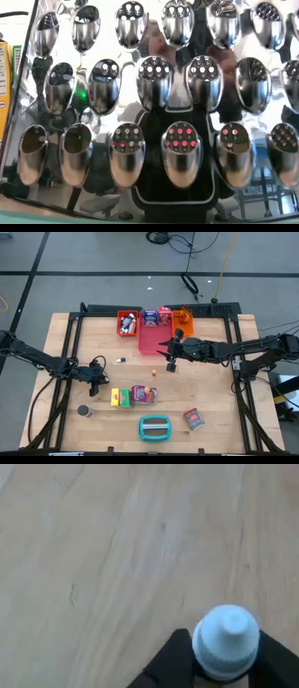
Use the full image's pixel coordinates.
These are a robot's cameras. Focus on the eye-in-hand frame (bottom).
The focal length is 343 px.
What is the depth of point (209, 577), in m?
0.132
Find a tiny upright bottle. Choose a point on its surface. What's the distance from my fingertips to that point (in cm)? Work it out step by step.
Where the fingertips would meet: pixel (221, 642), depth ≈ 11.0 cm
Tiny upright bottle: pixel (225, 641), depth ≈ 8.1 cm
Forward = object depth − fingertip depth = 8.1 − 11.0 = -2.9 cm
Right of the fingertips ≈ -0.2 cm
Down from the fingertips ≈ -0.5 cm
Distance = √(forward² + right² + down²) = √((-2.9)² + (-0.2)² + (-0.5)²) = 2.9 cm
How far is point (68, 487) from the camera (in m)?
0.137
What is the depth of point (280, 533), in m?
0.146
